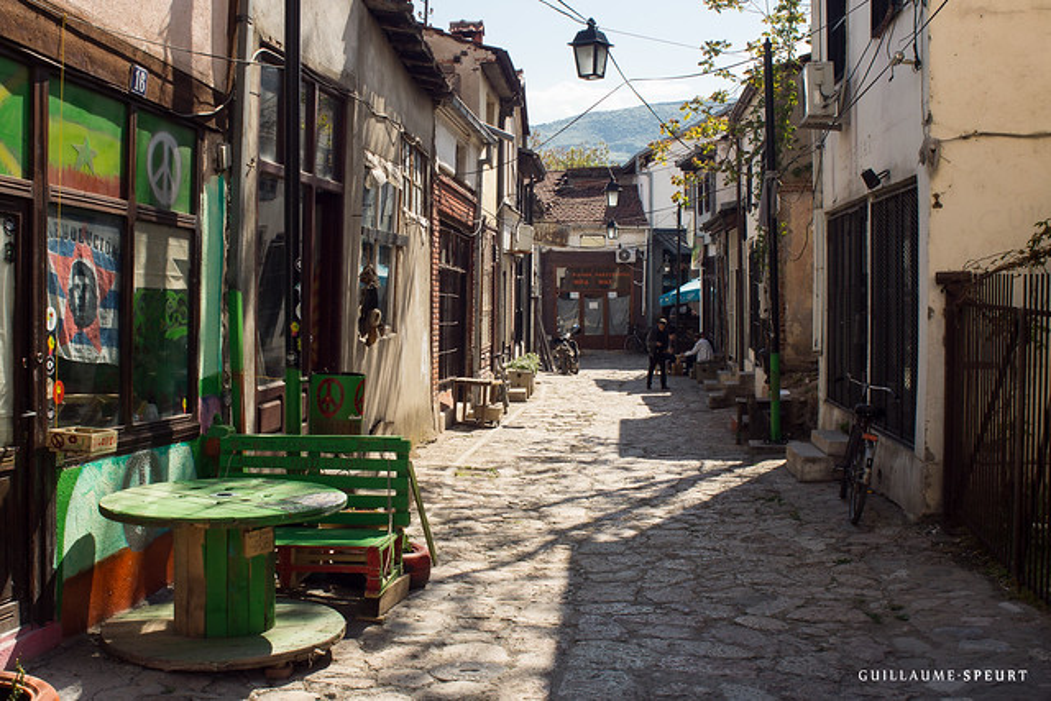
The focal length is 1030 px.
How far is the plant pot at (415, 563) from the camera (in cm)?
657.4
